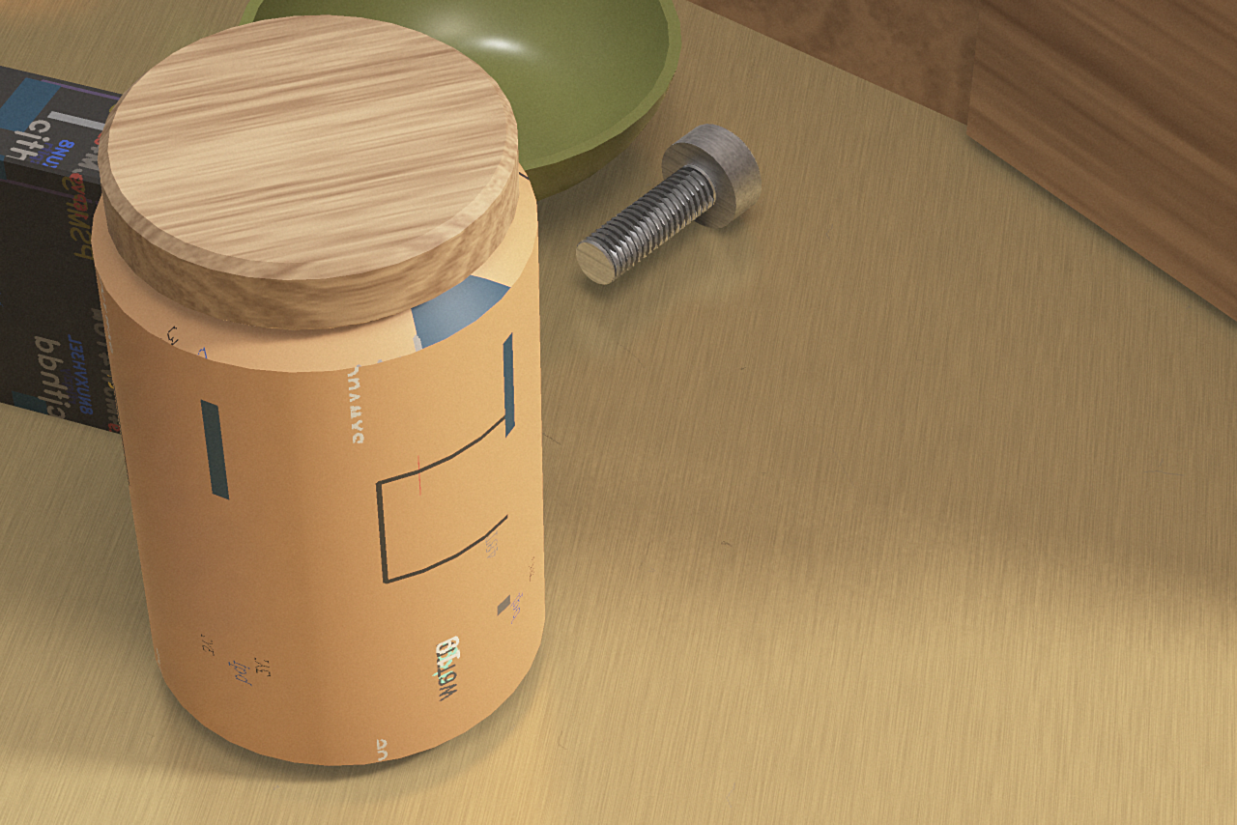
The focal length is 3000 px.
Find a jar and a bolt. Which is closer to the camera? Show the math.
Jar: at (328, 384), depth ~ 51.1 cm
Bolt: at (686, 194), depth ~ 69.2 cm
Comparison: 51.1 < 69.2
Answer: jar
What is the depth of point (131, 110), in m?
0.528
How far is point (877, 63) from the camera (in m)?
0.742
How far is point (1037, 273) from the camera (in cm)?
69.6
